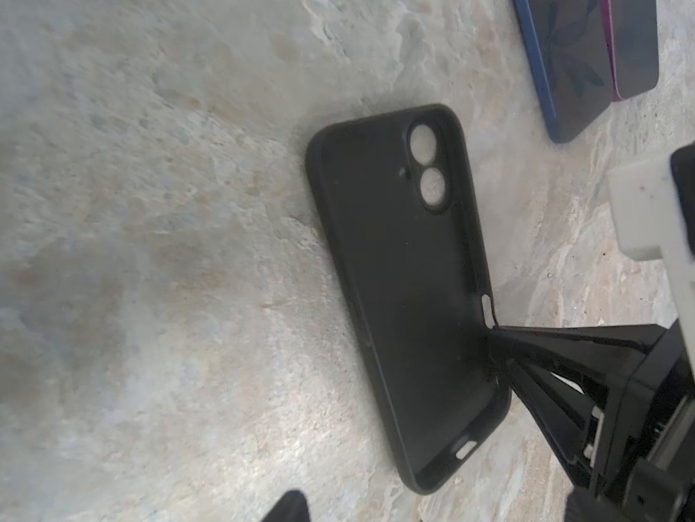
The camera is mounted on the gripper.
Estimate how far from the lens the case at 404,298 is. Answer: Around 18.9 cm.
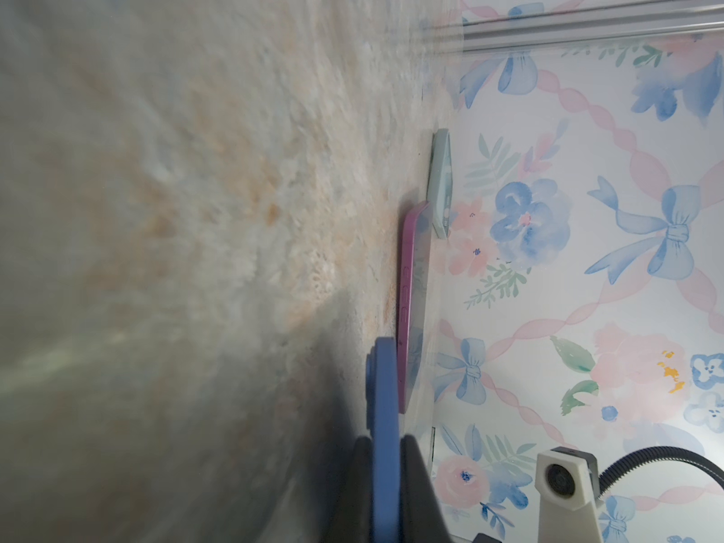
Estimate how far from the lens the purple-edged phone at 407,301 is. Answer: Around 19.4 cm.
